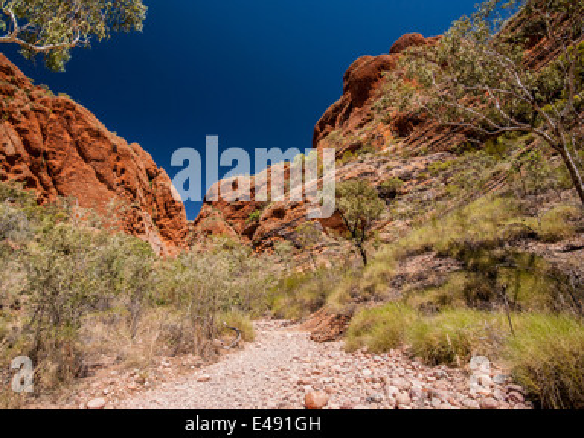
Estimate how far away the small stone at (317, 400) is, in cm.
277.5
